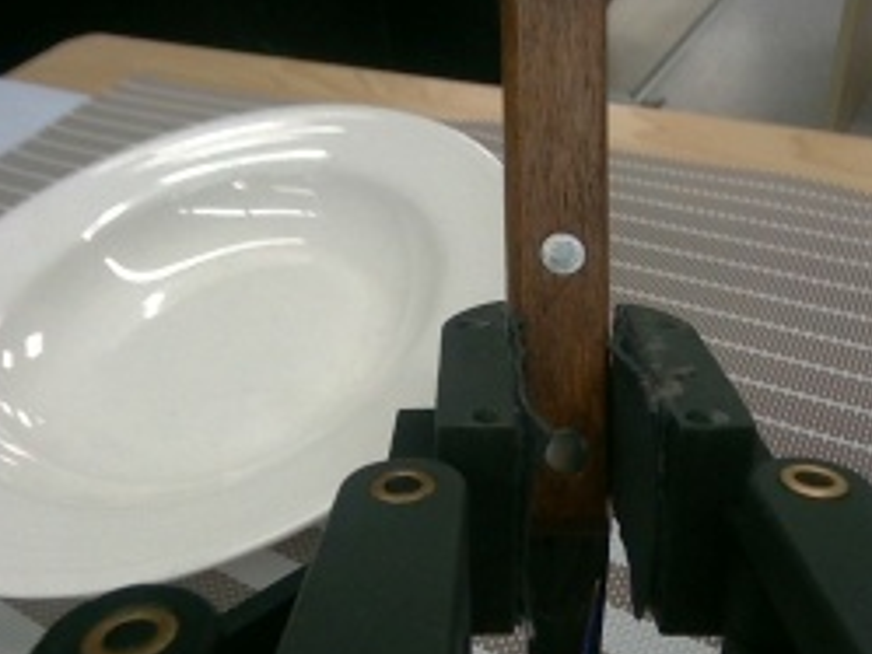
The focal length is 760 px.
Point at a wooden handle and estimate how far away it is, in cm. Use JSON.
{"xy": [572, 309], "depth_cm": 9.4}
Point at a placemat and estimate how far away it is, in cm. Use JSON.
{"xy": [821, 278], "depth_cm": 25.5}
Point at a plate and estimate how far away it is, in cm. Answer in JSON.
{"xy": [138, 375], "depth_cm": 26.0}
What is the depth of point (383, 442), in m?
0.189
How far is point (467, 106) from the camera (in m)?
0.395
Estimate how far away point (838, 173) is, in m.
0.320
